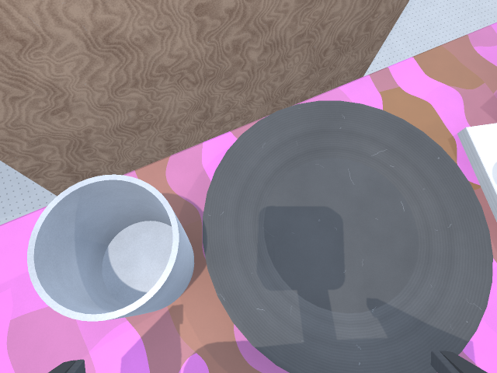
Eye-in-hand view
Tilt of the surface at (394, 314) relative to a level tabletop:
20°
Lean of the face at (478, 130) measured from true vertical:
90°
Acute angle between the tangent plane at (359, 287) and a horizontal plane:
0°
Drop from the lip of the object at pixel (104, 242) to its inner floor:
84mm
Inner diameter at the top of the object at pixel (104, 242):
63mm
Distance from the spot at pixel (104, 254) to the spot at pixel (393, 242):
218mm
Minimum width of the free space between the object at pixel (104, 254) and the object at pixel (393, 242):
8mm
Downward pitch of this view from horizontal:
70°
